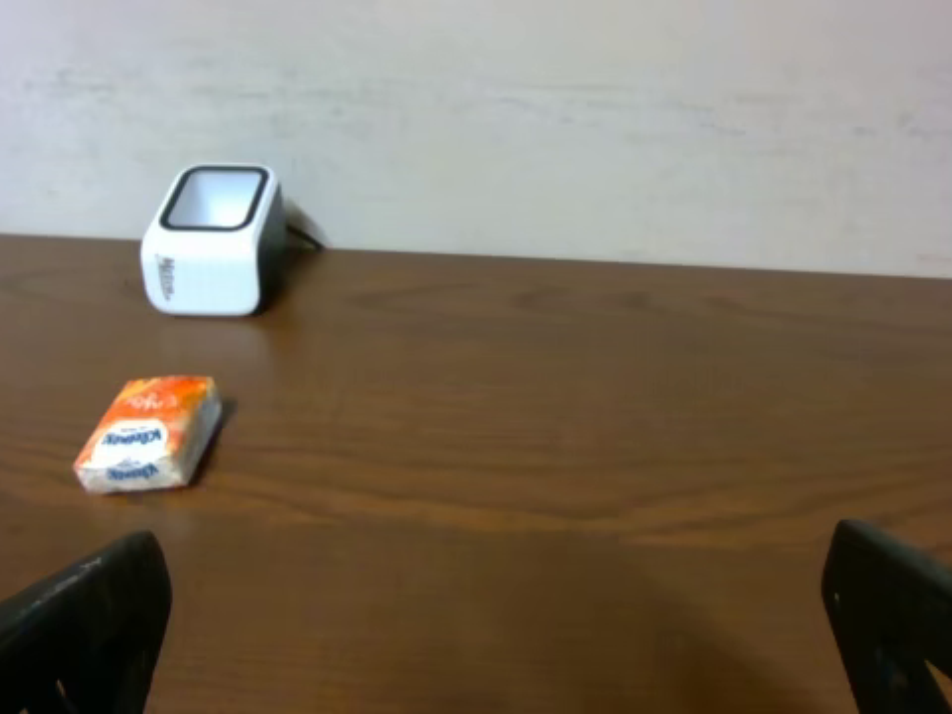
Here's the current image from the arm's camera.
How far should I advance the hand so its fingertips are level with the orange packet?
The orange packet is 20.4 cm ahead.
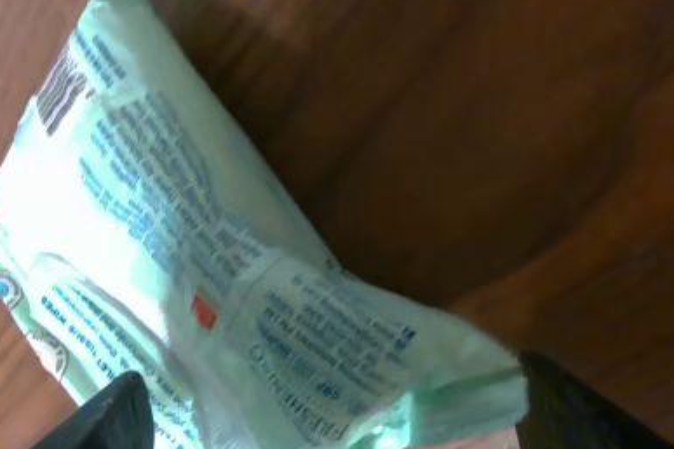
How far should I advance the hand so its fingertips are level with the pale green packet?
The pale green packet is 1.0 cm ahead.
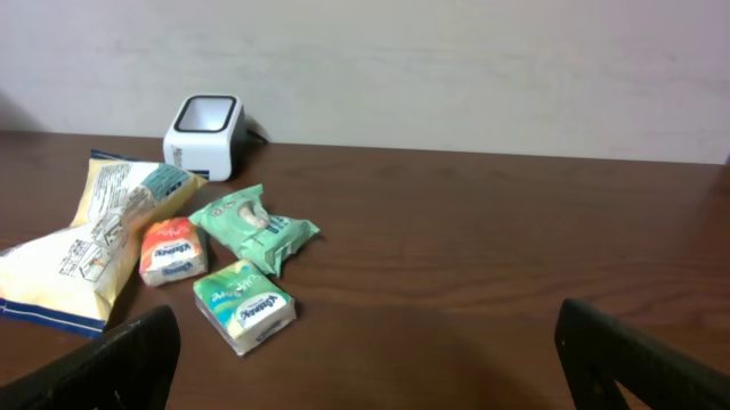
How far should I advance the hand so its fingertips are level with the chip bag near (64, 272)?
The chip bag near (64, 272) is 16.0 cm ahead.
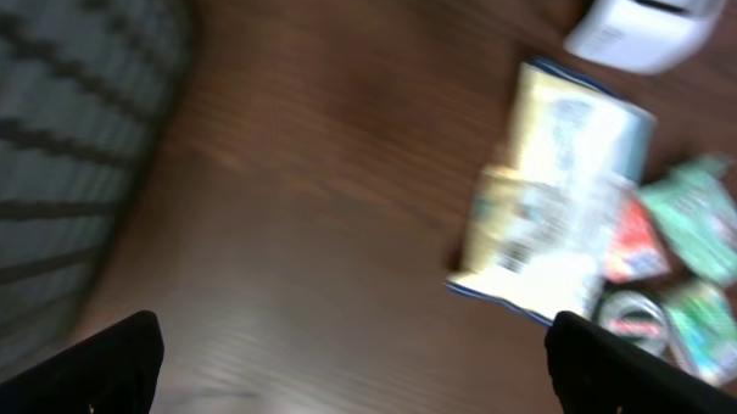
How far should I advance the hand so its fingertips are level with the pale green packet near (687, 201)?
The pale green packet near (687, 201) is 23.2 cm ahead.
